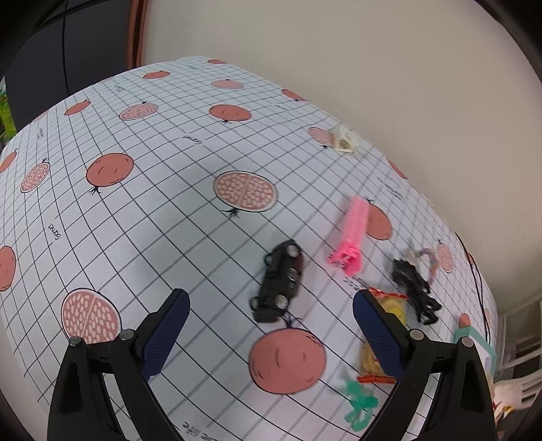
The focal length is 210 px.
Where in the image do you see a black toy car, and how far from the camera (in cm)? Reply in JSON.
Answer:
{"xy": [280, 281], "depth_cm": 15.6}

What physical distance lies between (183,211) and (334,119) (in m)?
0.388

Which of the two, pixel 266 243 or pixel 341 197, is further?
pixel 341 197

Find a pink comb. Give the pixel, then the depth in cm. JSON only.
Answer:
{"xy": [352, 237], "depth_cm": 20.8}

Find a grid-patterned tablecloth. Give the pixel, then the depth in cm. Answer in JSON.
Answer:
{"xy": [162, 216], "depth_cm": 18.7}

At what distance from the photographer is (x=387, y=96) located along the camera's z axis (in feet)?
1.097

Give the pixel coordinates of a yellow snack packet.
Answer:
[393, 314]

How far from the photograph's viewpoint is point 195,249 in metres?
0.181

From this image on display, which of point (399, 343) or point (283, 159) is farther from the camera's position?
point (283, 159)

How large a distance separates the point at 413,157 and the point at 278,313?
46.3cm

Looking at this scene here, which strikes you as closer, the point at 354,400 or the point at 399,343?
the point at 399,343

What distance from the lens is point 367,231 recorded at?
254 millimetres

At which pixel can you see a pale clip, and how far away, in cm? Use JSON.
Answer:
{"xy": [344, 142], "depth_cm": 32.3}

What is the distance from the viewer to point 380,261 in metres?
0.237

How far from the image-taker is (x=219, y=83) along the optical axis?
372 mm

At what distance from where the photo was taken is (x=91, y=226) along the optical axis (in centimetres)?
15.6

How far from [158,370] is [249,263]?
0.132 metres

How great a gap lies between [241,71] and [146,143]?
398mm

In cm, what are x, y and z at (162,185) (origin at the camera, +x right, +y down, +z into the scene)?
(-11.9, -5.3, 20.4)

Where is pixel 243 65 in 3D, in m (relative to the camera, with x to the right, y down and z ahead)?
(-0.081, -0.515, 0.485)

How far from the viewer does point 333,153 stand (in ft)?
1.072

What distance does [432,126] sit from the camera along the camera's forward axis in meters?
0.303
